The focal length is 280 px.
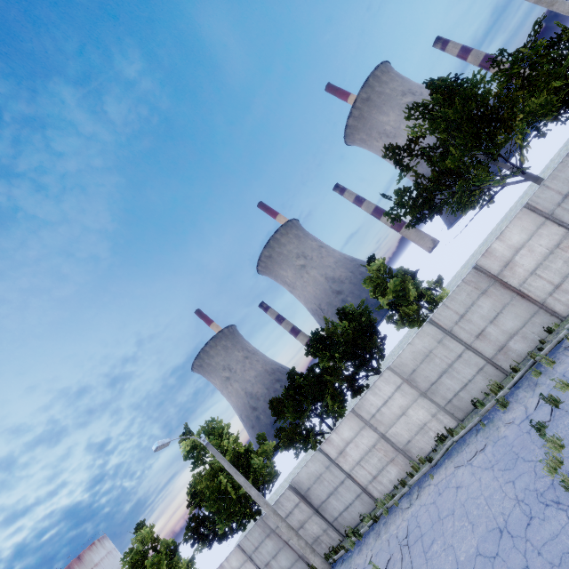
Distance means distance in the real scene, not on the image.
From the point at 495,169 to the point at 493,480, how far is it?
80598 mm

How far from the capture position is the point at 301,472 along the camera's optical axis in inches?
604

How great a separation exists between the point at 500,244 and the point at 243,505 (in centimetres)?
2049

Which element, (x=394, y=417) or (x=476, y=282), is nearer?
(x=476, y=282)

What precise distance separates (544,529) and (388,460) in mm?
7653

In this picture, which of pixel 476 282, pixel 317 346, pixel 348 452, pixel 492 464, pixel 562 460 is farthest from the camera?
pixel 317 346

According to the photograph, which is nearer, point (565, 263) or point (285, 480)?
point (565, 263)

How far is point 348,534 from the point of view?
14242 millimetres

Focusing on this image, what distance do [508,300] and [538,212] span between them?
140 inches

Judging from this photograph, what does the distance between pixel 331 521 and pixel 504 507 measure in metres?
10.0

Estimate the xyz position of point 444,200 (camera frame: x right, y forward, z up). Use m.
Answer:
(9.17, 16.34, 4.83)

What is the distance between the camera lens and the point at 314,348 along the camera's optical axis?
18.4 meters

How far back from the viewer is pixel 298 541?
557 inches

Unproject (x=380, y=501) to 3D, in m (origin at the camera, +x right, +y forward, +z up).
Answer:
(4.72, 13.92, -10.64)

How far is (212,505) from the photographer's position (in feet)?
55.9

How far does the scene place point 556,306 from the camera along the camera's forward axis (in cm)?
1109

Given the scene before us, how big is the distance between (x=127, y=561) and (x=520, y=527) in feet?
93.7

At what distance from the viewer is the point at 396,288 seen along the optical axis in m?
17.5

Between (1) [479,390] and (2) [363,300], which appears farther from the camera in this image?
(2) [363,300]

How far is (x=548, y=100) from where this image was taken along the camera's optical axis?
12.4 metres

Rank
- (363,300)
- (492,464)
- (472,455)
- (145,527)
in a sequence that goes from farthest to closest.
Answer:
(145,527) > (363,300) > (472,455) > (492,464)

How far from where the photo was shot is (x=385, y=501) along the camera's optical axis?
1365 centimetres

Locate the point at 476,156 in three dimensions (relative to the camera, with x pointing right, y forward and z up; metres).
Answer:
(10.26, 15.17, 6.85)
